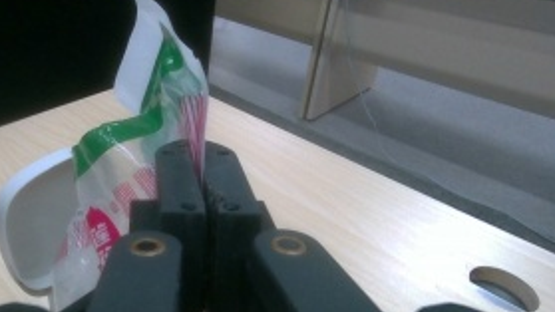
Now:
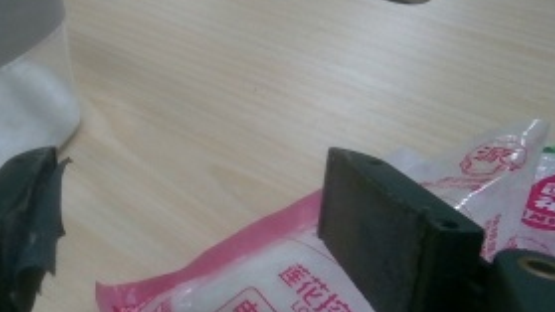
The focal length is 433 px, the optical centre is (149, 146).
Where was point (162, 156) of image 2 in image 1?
out of view
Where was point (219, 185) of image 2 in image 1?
out of view
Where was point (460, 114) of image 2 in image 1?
out of view
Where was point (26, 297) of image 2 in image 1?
on the gripper
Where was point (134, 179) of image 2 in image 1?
out of view
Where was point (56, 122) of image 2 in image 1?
out of view
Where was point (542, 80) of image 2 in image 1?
out of view
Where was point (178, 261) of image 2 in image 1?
out of view
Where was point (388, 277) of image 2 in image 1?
on the gripper
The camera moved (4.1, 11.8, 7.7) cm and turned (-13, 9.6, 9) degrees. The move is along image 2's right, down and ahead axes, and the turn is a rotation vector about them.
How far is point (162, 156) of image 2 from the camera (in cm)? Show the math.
Match in image 1: out of view, so can't triangulate
Depth: about 22.8 cm
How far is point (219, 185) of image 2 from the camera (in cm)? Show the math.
Match in image 1: out of view, so can't triangulate
Depth: about 21.4 cm
